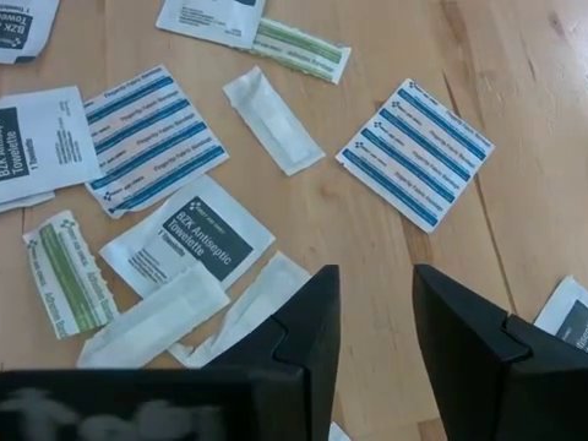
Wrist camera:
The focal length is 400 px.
Operator: Tool tip moves 80 millimeters along its heading. Still short of the blue-striped strip @ (414, 154) afterwards? Return a boolean.
Robot: True
Operator: Give me the depth of the antiseptic towelette packet @ (190, 239).
Robot: About 175 millimeters from the camera.
Operator: Measure the sideways offset of the blue-striped strip @ (414, 154) from the jaws.
Robot: Maybe 23 millimeters right.
Operator: right of the claw: the antiseptic towelette packet @ (190, 239)? Return a boolean.
Robot: False
Operator: I'd like to know the vertical offset, gripper frame, from my fingers' line to the blue-striped strip @ (414, 154).
Robot: 14 millimeters up in the tool frame.
